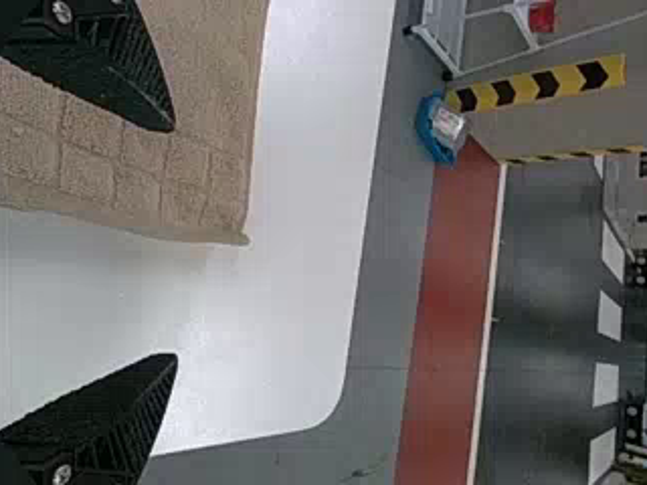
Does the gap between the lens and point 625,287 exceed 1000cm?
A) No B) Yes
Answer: A) No
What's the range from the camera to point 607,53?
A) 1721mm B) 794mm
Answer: A) 1721mm
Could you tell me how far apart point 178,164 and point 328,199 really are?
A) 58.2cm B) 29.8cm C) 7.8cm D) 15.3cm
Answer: D) 15.3cm
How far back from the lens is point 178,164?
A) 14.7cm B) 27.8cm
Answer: B) 27.8cm
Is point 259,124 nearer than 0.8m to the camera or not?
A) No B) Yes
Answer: B) Yes
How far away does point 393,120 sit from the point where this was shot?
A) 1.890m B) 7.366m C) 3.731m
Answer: A) 1.890m
